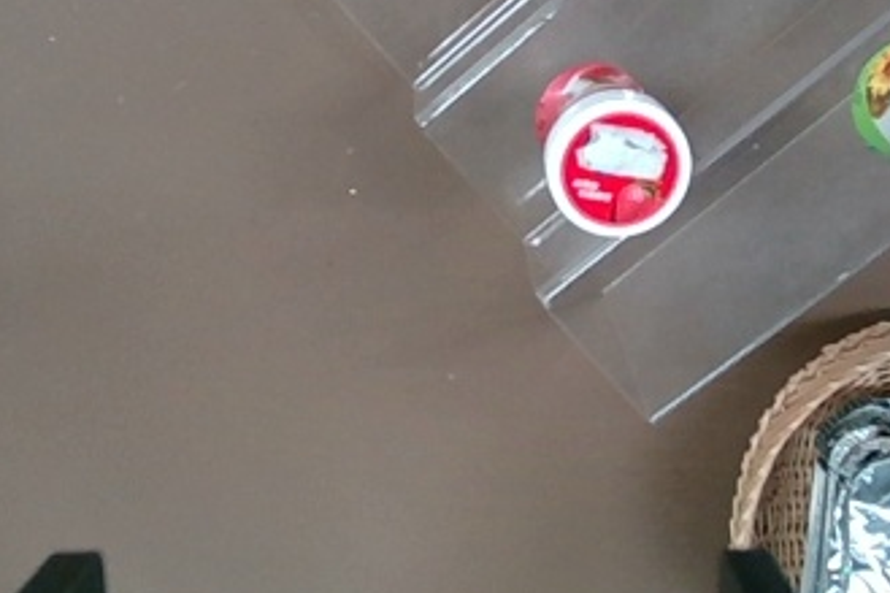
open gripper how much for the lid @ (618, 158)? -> roughly 5.5cm
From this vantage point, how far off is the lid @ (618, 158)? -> I'd estimate 38.9cm.
